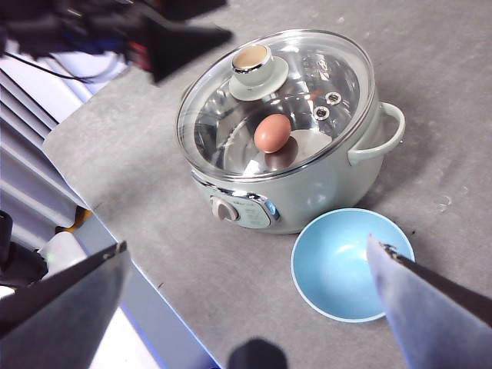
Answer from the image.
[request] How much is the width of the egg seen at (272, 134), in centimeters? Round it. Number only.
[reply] 5
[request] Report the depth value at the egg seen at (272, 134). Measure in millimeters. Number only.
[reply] 447
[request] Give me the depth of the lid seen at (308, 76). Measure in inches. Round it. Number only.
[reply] 18
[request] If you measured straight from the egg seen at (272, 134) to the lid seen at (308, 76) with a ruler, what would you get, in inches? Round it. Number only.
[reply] 4
